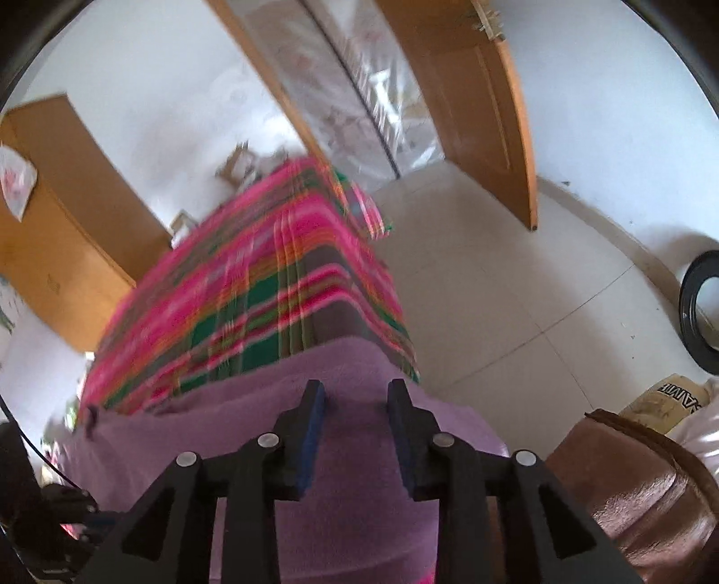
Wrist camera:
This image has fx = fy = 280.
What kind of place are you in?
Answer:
A room inside a home
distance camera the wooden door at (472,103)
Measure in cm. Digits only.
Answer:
88.0
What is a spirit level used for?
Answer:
A spirit level is used to check whether a surface is perfectly horizontal or vertical.
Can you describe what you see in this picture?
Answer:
Black gripper fingers point toward a purple cloth on a brightly striped cover, in a room with a tiled floor, an open wooden door and a wooden cabinet.
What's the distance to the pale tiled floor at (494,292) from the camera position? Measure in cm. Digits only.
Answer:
92.6
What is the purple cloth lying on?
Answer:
The purple cloth is lying on top of the colorful striped fabric.
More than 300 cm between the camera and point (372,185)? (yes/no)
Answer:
No
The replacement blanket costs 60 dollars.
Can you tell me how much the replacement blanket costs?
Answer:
The replacement blanket costs 60 dollars.
